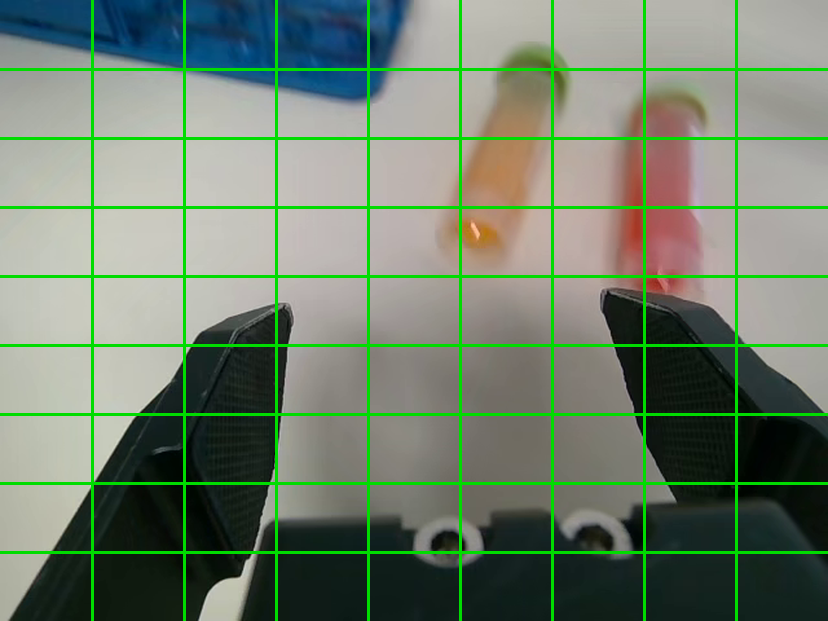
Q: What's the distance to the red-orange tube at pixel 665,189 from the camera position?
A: About 7.9 inches.
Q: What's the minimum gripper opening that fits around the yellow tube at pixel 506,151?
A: About 1.1 inches.
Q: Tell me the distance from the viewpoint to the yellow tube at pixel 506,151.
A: About 8.1 inches.
